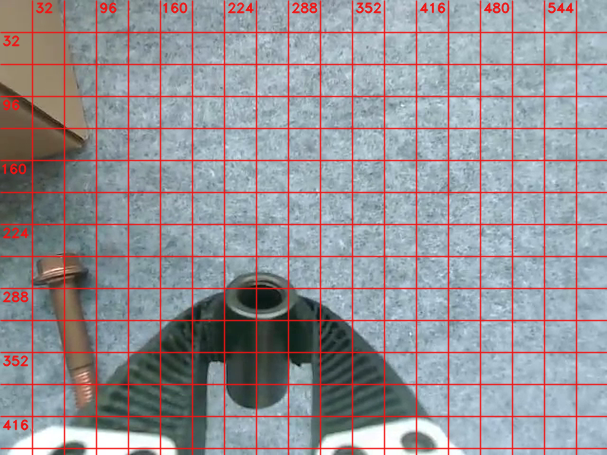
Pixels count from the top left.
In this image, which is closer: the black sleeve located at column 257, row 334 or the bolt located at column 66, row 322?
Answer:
black sleeve
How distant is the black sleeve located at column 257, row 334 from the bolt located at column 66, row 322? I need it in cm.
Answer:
10.1
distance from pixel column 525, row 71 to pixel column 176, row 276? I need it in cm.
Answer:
17.0
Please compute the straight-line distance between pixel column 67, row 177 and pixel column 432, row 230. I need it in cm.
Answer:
15.7
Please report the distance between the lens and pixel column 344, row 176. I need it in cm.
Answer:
18.0
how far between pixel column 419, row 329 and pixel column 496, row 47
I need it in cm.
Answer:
12.5
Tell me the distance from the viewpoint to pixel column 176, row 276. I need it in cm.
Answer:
17.7
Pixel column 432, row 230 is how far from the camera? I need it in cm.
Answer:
17.4
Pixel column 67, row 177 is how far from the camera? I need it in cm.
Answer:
18.7
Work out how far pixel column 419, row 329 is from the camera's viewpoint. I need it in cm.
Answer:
16.8
